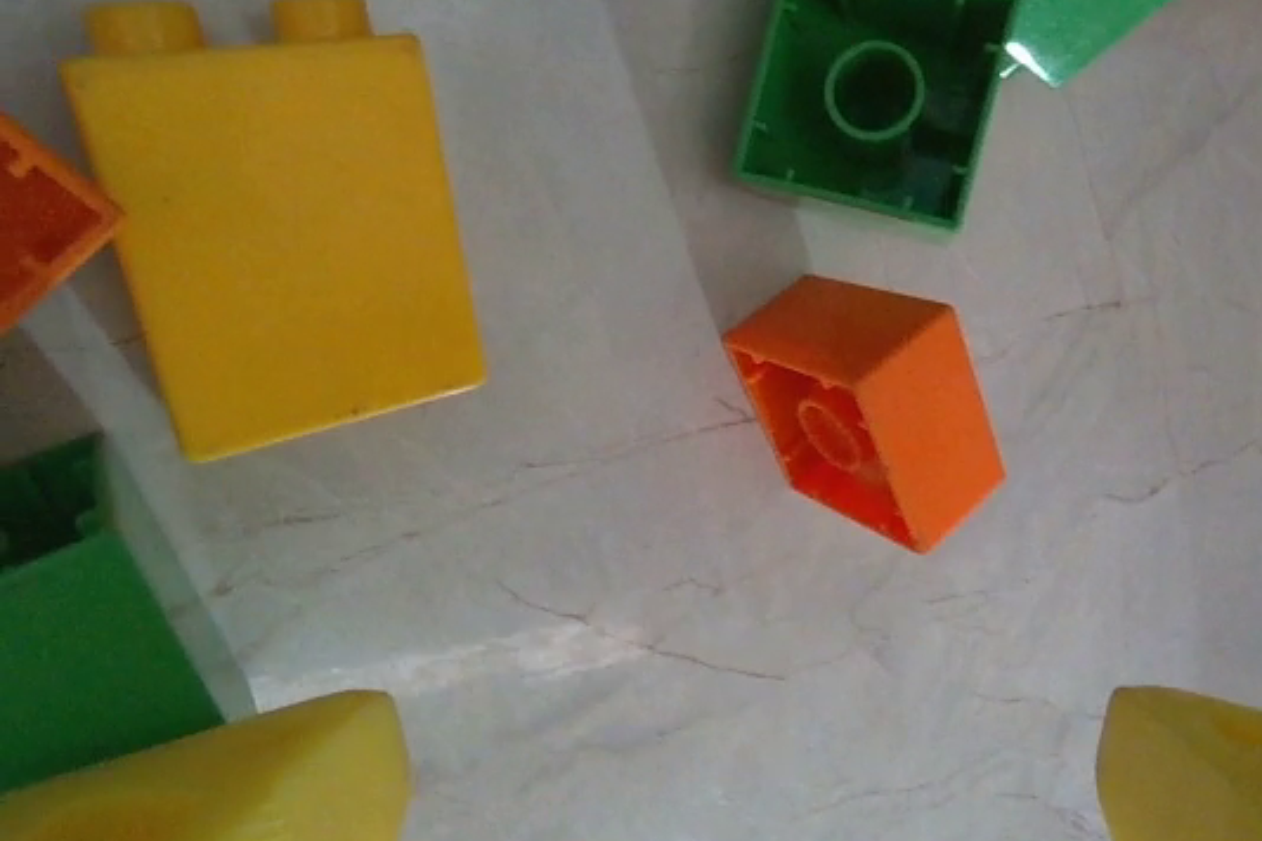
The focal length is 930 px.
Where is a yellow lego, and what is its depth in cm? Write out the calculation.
Position in the image: (275, 171)
Edges: (238, 49), (341, 422)
Size in the image = sqrt((341 - 238)^2 + (422 - 49)^2) = 387 px
Actual size ≈ 3.8 cm
Distance = focal length * actual size / size in the image = 930 * 3.8 / 387 = 9.1 cm
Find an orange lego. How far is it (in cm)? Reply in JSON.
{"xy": [859, 379], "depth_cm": 11.8}
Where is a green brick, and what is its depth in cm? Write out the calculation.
Position in the image: (885, 60)
Edges: (762, 61), (988, 112)
Size in the image = sqrt((988 - 762)^2 + (112 - 61)^2) = 232 px
Actual size ≈ 3.0 cm
Distance = focal length * actual size / size in the image = 930 * 3.0 / 232 = 12.0 cm
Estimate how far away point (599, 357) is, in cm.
13.1
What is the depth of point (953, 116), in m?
0.125
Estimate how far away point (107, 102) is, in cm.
8.0
